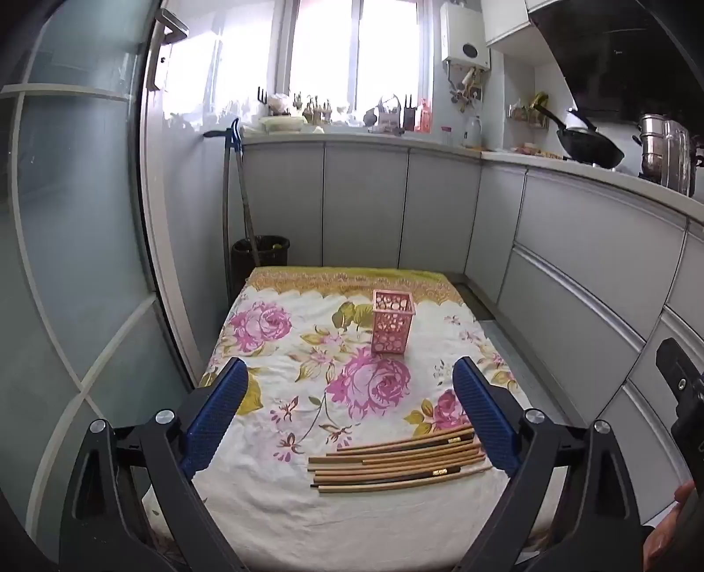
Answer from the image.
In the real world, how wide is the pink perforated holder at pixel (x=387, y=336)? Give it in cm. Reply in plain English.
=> The true width of the pink perforated holder at pixel (x=387, y=336) is 6.9 centimetres.
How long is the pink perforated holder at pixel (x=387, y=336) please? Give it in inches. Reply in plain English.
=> The real-world length of the pink perforated holder at pixel (x=387, y=336) comes to approximately 4.8 inches.
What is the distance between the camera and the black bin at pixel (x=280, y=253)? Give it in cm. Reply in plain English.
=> From where the picture was taken, the black bin at pixel (x=280, y=253) is about 108.2 centimetres away.
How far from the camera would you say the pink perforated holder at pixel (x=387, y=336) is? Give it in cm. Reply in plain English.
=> The z-distance from the camera to the pink perforated holder at pixel (x=387, y=336) is 50.4 centimetres.
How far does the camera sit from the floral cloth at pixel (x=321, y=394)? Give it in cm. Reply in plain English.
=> The distance from the camera to the floral cloth at pixel (x=321, y=394) is 41.9 centimetres.
